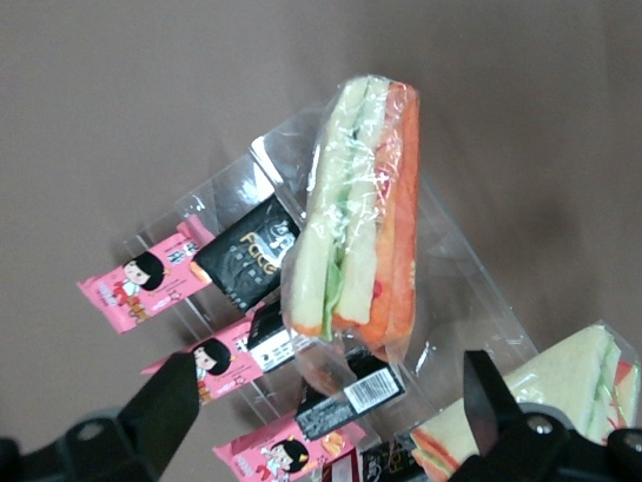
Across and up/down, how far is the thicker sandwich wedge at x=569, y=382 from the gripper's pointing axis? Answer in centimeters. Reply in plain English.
The in-plane displacement from the gripper axis to the thicker sandwich wedge at x=569, y=382 amounts to 12.7 centimeters to the right and 6.3 centimeters down.
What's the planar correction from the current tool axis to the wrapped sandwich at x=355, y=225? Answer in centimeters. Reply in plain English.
Aligning the claw with the wrapped sandwich at x=355, y=225 in the end effector's frame takes 0.6 centimeters to the right and 3.7 centimeters up.
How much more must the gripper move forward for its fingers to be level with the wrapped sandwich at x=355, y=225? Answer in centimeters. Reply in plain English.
The fingertips would come level with the wrapped sandwich at x=355, y=225 after a forward move of 4.2 centimeters.
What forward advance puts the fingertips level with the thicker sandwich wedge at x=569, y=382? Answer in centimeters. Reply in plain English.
The fingertips would come level with the thicker sandwich wedge at x=569, y=382 after a forward move of 9.5 centimeters.
